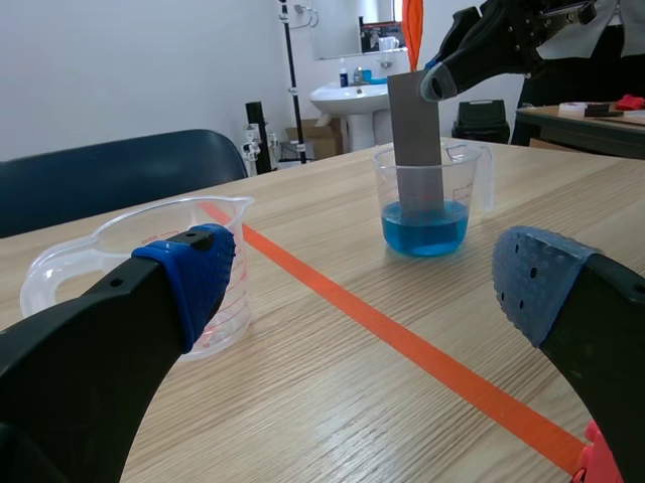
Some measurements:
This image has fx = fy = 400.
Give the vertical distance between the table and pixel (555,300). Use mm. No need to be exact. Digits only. 113
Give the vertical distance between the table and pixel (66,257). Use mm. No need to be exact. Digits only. 81
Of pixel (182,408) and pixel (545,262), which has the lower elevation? pixel (182,408)
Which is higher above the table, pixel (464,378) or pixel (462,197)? pixel (462,197)
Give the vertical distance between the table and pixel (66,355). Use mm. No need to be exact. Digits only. 127
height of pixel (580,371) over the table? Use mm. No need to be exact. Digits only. 100
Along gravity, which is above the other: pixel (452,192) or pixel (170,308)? pixel (170,308)
